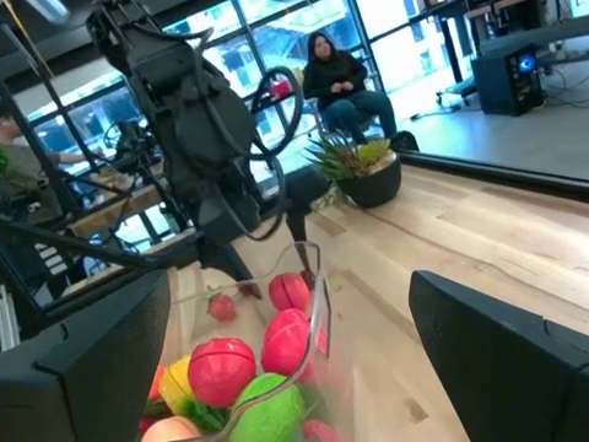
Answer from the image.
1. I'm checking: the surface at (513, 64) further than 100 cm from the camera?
yes
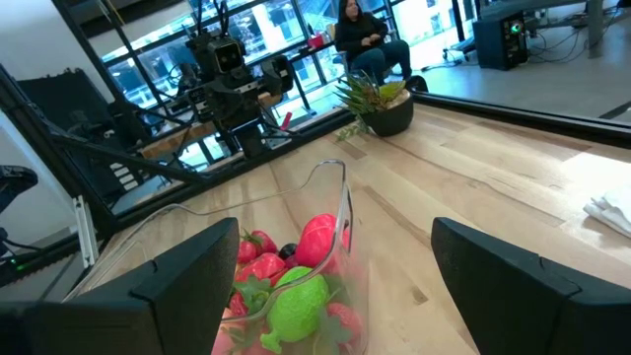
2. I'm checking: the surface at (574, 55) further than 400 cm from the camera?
no
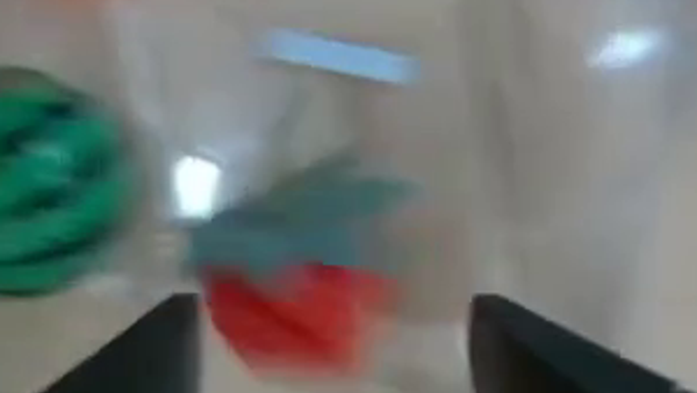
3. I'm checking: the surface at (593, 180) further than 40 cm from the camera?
no
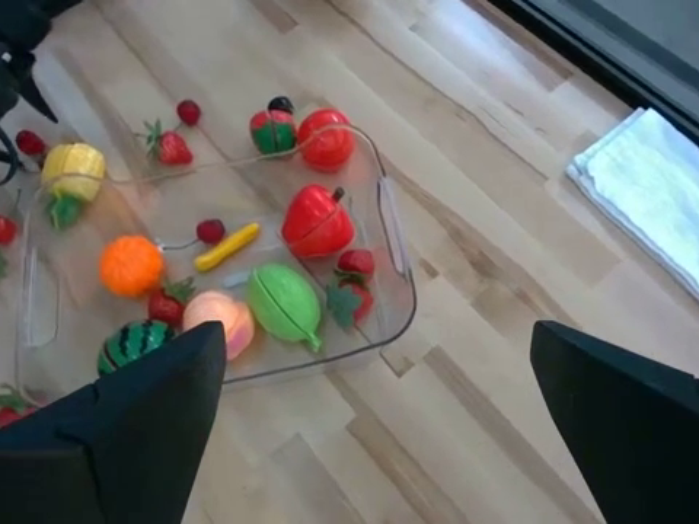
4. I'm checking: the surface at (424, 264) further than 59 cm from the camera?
no
